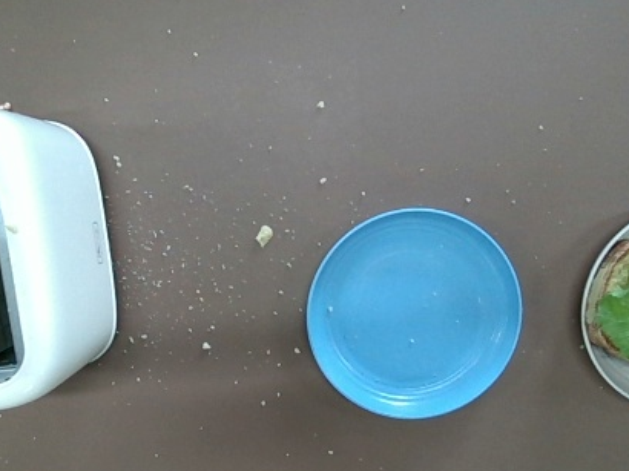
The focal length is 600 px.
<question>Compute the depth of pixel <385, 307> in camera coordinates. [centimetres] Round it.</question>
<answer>57 centimetres</answer>
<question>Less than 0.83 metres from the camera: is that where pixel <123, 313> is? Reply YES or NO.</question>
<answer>YES</answer>
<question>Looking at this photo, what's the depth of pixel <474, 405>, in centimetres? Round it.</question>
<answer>58 centimetres</answer>
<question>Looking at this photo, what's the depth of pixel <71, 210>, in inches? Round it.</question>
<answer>18 inches</answer>
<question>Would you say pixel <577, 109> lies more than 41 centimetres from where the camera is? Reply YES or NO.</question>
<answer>YES</answer>
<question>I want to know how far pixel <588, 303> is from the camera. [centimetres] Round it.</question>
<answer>56 centimetres</answer>
